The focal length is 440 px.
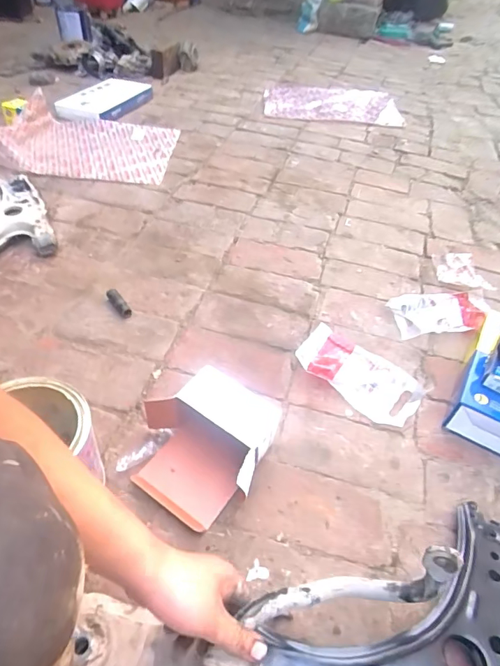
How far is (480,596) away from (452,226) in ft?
3.010

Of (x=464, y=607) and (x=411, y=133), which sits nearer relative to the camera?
(x=464, y=607)

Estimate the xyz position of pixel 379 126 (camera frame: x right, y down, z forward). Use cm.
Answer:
(47.0, -74.9, 160.4)

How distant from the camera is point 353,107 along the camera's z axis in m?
1.708

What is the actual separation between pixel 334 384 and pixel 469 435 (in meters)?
0.235

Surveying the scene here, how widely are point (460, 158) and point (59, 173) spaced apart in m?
1.300

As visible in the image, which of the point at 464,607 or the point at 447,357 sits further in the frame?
the point at 447,357

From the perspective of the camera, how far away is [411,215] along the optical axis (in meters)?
1.217

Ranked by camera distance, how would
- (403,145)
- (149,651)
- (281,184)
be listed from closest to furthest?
(149,651) < (281,184) < (403,145)

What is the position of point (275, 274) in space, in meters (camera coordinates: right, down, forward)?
(0.059, -0.137, 1.026)

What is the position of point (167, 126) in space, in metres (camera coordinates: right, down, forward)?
(-0.297, -0.741, 1.588)

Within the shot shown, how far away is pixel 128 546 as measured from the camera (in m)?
0.385

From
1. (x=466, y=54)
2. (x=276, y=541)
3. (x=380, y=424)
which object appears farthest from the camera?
(x=466, y=54)

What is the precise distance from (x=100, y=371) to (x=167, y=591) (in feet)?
1.574

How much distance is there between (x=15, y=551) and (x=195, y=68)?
2255 mm

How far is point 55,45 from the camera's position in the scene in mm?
2117

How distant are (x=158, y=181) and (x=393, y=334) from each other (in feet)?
2.729

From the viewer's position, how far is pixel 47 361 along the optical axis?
0.807 metres

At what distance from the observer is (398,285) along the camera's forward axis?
1.006 m

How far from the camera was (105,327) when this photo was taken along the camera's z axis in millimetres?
885

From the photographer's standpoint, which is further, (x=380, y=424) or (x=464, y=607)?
(x=380, y=424)

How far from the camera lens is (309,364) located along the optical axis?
80.9 centimetres

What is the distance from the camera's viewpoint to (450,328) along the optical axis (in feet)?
2.979
